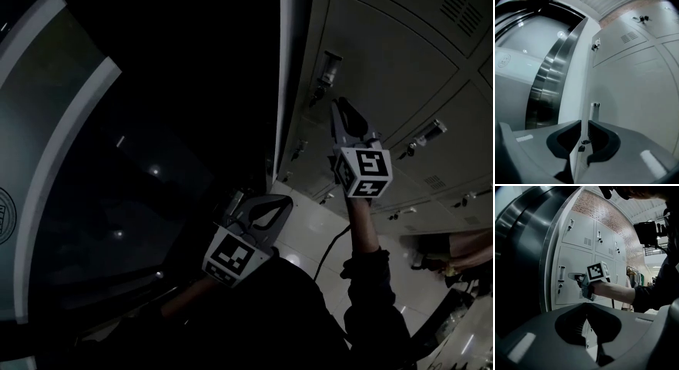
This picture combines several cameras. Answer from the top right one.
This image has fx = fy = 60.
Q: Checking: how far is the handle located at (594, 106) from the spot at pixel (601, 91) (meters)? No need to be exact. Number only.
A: 0.06
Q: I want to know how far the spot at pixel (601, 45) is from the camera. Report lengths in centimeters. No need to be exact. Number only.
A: 26
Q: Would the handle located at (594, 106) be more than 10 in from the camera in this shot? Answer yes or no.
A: no
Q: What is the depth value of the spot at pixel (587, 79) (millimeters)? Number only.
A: 270
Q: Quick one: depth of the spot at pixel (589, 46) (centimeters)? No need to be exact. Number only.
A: 38
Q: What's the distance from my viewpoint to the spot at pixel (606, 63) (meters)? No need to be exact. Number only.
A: 0.20
